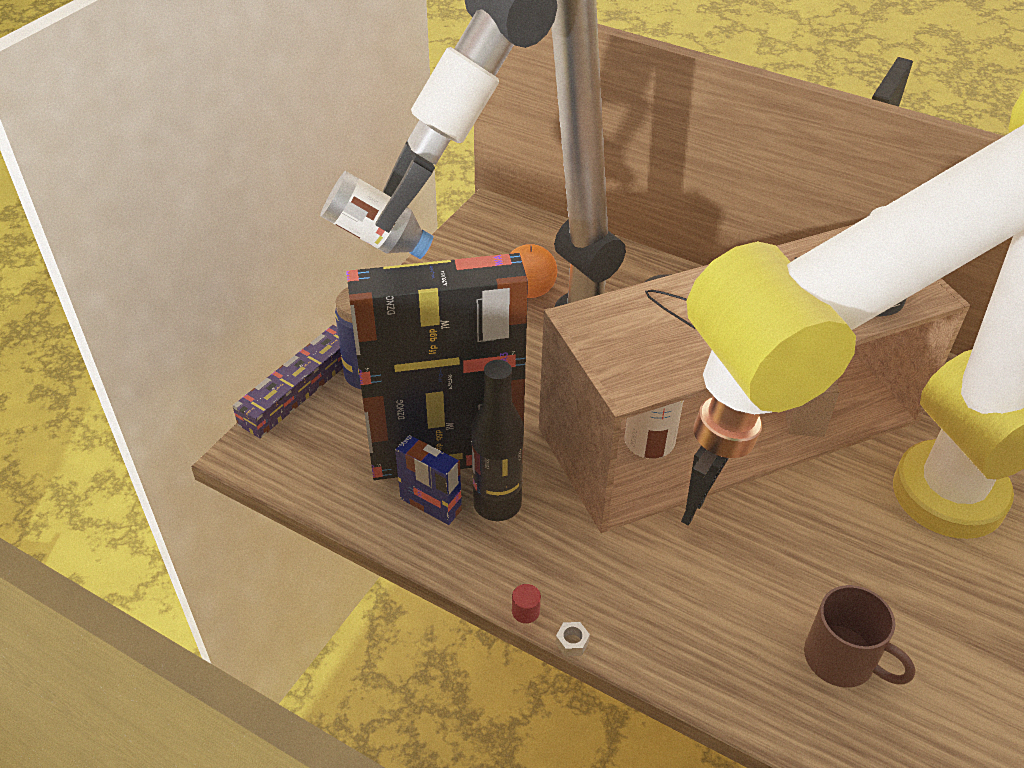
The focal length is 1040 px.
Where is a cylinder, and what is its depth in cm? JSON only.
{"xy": [526, 603], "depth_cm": 114.3}
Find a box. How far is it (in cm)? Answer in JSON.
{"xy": [435, 349], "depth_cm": 116.0}
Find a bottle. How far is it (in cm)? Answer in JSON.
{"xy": [497, 447], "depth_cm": 116.3}
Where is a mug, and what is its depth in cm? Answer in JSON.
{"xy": [857, 627], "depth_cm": 114.8}
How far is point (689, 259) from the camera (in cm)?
161.4
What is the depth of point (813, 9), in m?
4.158
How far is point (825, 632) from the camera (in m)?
1.076
